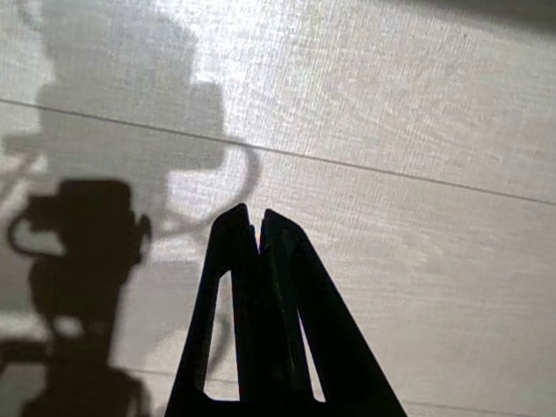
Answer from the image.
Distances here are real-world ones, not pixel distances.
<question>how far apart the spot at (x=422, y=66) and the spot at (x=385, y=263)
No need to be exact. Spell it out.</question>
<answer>fifteen centimetres</answer>
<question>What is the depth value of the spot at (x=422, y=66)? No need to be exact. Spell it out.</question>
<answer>forty-three centimetres</answer>
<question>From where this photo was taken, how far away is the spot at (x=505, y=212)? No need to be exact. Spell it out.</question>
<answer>forty-eight centimetres</answer>
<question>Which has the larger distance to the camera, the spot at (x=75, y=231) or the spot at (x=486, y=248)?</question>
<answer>the spot at (x=486, y=248)</answer>
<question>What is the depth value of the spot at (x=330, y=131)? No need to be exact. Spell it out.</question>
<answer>forty-three centimetres</answer>
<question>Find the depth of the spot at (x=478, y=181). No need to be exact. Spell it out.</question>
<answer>forty-seven centimetres</answer>
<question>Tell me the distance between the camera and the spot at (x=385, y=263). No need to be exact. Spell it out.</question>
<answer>forty-seven centimetres</answer>
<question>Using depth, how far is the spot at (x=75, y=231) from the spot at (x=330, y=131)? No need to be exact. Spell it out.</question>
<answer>twenty centimetres</answer>
